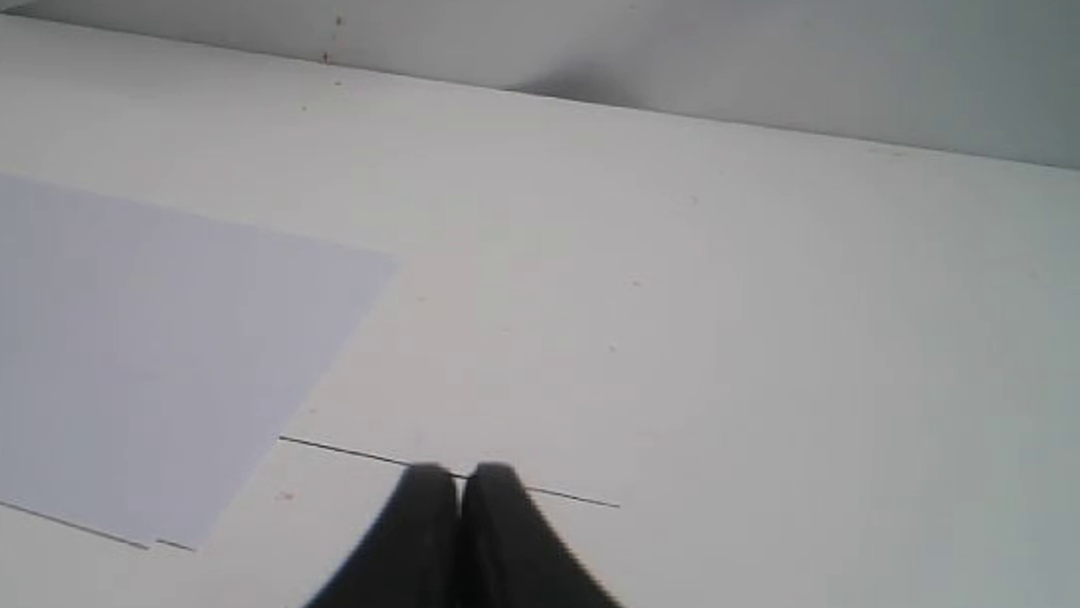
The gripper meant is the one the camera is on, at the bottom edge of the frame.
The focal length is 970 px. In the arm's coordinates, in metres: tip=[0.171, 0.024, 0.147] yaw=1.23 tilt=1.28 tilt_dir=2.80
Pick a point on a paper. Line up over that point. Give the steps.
Paper: at (78, 357)
Going straight down, the gripper lands: below the image
Error right in the image ~ -0.152 m
Error up in the image ~ 0.254 m
Image right, in the arm's axes = (cos(yaw), sin(yaw)) = (cos(1.23), sin(1.23)) = (0.334, 0.942)
Image up, in the arm's axes = (-sin(yaw), cos(yaw)) = (-0.942, 0.334)
Move = error right * image right + error up * image up = -0.152 * (0.334, 0.942) + 0.254 * (-0.942, 0.334) = (-0.290, -0.058) m
Target = tip + move = (0.171, 0.024) + (-0.290, -0.058) = (-0.119, -0.034) m
Distance to move = sqrt((-0.290)**2 + (-0.058)**2) = 0.296 m
Lined up already (within 0.02 m)? 0.296 >= 0.02, so no
